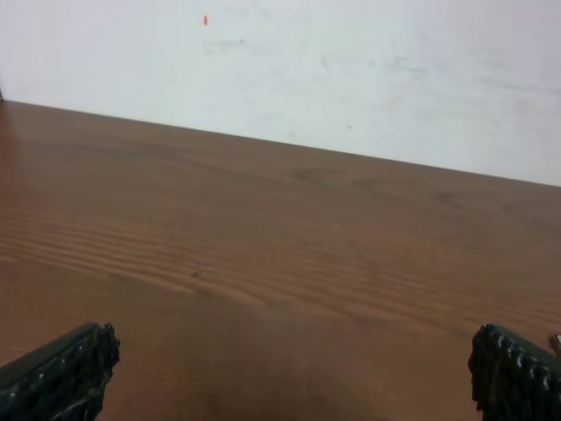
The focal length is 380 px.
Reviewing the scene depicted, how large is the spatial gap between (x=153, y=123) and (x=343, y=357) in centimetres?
48.2

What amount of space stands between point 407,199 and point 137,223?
32.9 cm

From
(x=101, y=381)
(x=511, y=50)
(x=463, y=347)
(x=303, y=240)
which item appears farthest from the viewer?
(x=511, y=50)

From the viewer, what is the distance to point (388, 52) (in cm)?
51.0

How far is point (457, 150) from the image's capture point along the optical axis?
565 millimetres

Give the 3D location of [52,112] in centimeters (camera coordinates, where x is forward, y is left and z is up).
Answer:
(60.6, 35.9, 15.3)

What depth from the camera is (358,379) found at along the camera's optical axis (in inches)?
10.55

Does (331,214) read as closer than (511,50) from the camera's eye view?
Yes

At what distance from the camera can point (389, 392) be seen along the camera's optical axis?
0.858 ft

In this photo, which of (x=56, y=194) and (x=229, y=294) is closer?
(x=229, y=294)

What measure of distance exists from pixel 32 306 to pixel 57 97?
0.441m

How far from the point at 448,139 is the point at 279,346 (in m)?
0.426

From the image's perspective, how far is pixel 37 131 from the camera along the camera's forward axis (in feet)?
1.788

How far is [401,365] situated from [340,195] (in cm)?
24.1

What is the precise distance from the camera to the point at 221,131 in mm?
603

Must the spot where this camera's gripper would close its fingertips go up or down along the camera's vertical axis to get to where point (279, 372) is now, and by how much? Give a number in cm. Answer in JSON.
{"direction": "down", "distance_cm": 8.0}

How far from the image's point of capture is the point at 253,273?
0.348 meters

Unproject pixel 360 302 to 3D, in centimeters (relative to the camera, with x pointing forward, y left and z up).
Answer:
(33.1, -7.0, -8.0)

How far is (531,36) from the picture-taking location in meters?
0.476

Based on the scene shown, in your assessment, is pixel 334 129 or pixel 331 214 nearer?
pixel 331 214

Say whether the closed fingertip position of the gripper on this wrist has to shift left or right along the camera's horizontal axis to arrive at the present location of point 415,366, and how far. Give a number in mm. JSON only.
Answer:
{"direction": "right", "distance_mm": 99}

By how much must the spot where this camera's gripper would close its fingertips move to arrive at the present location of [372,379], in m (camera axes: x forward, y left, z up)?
(0.173, -0.063, -0.087)

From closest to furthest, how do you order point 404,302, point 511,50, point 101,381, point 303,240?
point 101,381 → point 404,302 → point 303,240 → point 511,50

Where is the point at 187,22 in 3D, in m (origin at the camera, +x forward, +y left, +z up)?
(0.530, 0.129, 0.261)

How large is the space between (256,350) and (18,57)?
1.958ft

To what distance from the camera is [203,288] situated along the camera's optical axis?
12.83 inches

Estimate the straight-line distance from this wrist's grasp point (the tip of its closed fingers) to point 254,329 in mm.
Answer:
210
